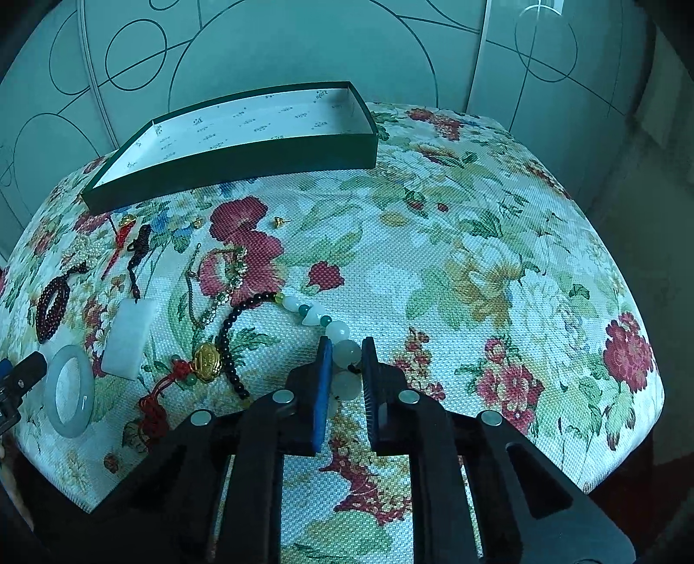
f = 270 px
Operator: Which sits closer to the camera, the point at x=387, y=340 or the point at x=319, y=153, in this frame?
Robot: point at x=387, y=340
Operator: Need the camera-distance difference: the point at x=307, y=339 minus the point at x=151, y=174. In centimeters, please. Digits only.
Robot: -5
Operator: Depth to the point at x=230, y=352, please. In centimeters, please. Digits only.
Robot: 13
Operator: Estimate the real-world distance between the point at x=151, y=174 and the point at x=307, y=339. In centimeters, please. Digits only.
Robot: 22
